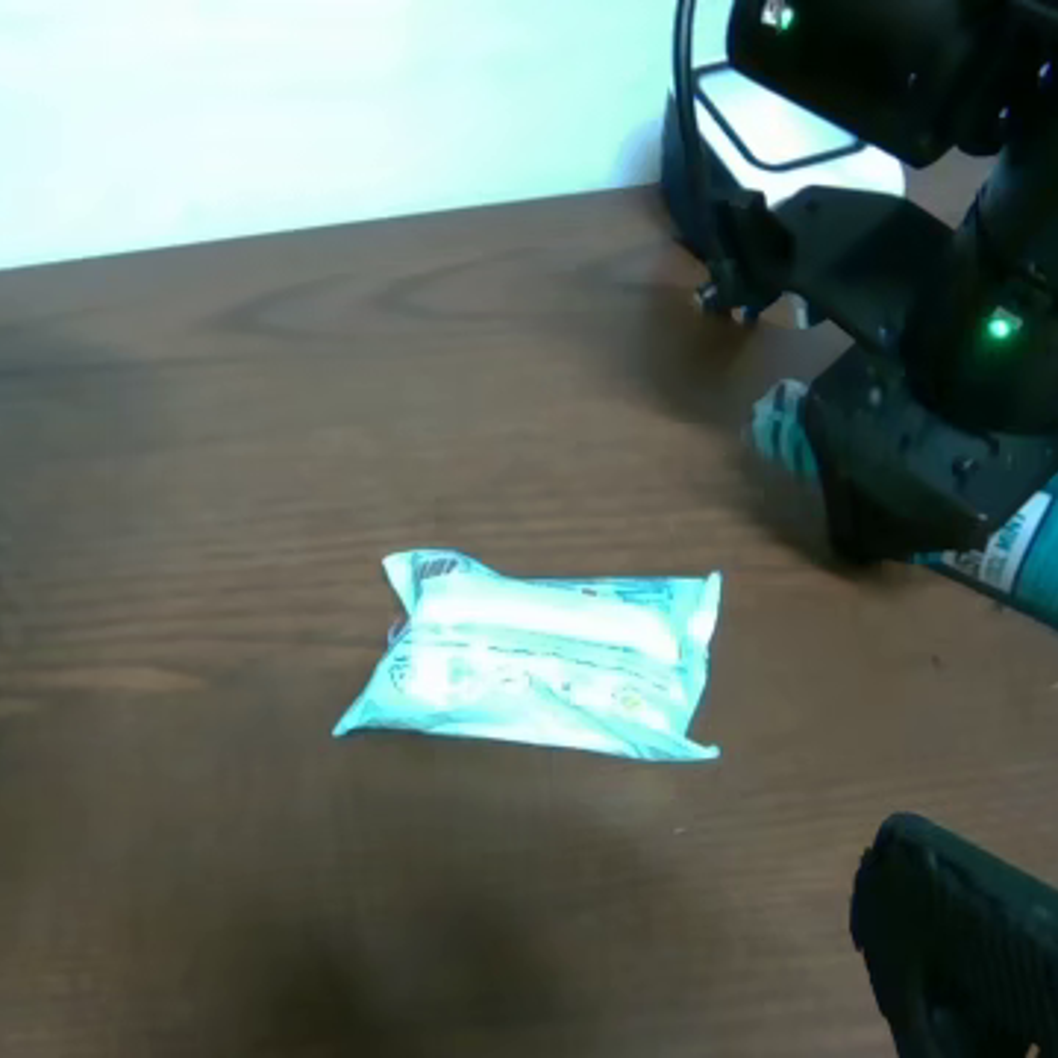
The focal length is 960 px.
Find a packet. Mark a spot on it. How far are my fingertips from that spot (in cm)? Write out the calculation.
Where the fingertips would meet: pixel (389, 867), depth ≈ 9.5 cm
Packet: pixel (542, 662), depth ≈ 31.9 cm
Forward = object depth - fingertip depth = 31.9 - 9.5 = 22.4 cm
Right of the fingertips ≈ 4.9 cm
Down from the fingertips ≈ 1.1 cm
Distance = sqrt(forward^2 + right^2 + down^2) = sqrt(22.4^2 + 4.9^2 + 1.1^2) = 23.0 cm
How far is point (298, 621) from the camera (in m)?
0.37
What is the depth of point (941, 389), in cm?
27.0
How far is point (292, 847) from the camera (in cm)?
30.0
